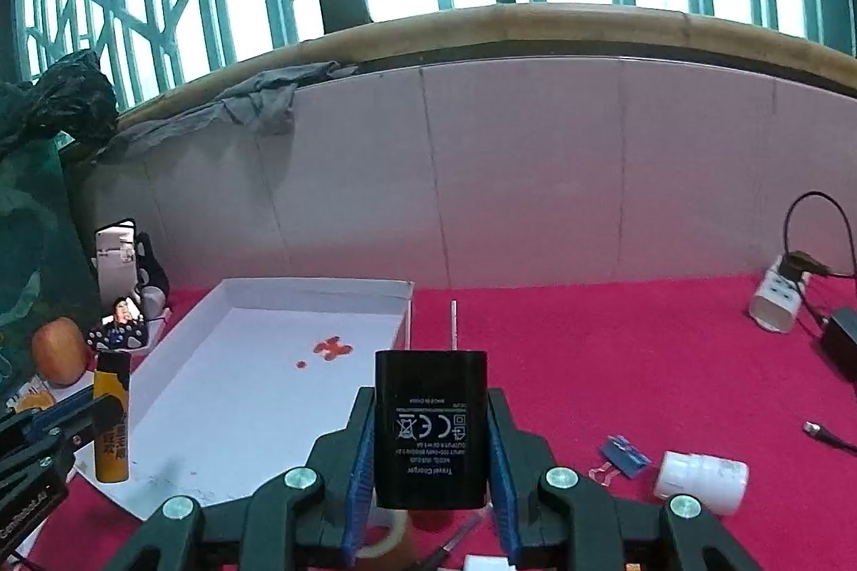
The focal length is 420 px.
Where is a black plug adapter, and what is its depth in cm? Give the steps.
Location: (432, 439)
Endpoints: (375, 430), (488, 430)
Span in the image = 488 - 375 = 113 px
Physical span: about 2.9 cm
Depth = focal length * physical span / span in the image = 420 * 2.9 / 113 = 10.8 cm
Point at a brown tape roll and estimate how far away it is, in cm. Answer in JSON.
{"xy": [387, 558], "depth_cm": 19.0}
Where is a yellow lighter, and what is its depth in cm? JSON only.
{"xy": [113, 365], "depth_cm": 18.0}
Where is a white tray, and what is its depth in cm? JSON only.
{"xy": [225, 411], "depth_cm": 34.3}
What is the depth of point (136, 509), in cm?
24.5
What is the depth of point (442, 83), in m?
0.37
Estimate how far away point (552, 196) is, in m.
0.41
